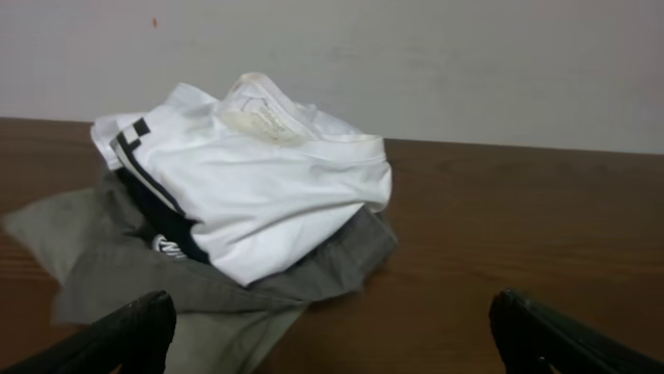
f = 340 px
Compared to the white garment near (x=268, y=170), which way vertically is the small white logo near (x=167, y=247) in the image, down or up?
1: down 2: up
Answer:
1
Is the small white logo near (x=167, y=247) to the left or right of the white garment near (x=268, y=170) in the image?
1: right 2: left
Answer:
2
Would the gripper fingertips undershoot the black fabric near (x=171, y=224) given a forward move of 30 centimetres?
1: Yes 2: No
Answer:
2
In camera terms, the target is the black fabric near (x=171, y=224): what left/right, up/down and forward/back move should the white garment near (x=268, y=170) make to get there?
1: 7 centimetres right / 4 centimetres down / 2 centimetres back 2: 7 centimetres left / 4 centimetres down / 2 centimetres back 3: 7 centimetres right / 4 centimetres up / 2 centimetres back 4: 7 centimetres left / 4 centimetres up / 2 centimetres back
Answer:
2
